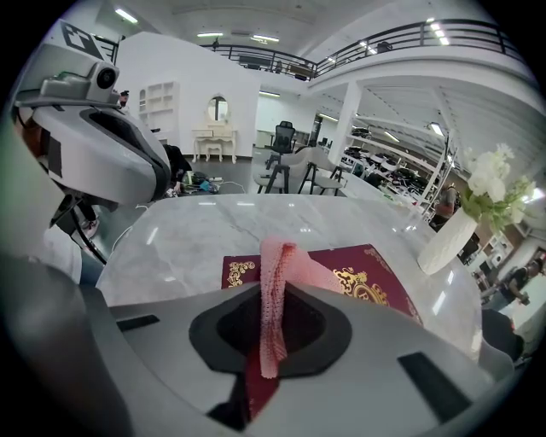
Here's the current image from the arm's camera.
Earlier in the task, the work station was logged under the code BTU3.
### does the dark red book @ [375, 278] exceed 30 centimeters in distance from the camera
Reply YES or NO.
NO

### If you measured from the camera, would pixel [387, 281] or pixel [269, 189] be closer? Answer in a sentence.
I'd say pixel [387, 281].

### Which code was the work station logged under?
The work station was logged under the code BTU3.

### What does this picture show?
A wide-angle view from a gripper shows a pink cloth held over a table with a dark red item with gold designs and a vase of flowers, in a large indoor space with chairs and a dressing table behind.

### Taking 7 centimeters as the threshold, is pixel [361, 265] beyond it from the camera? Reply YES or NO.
YES

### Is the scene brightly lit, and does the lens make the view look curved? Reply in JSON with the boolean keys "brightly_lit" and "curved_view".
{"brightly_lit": true, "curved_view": true}

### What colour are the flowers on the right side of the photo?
The flowers are white.

